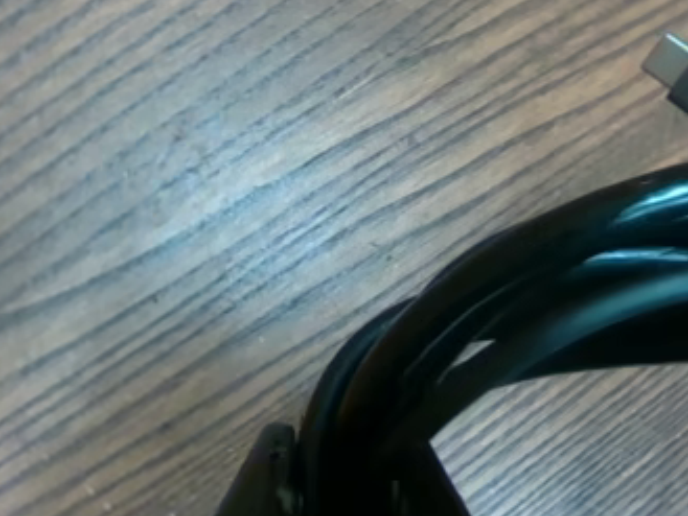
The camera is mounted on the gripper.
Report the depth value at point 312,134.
around 19.0 centimetres
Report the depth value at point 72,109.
around 18.1 centimetres
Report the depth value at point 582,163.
around 20.0 centimetres
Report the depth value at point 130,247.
around 17.9 centimetres
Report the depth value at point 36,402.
around 17.2 centimetres
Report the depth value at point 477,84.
around 19.9 centimetres
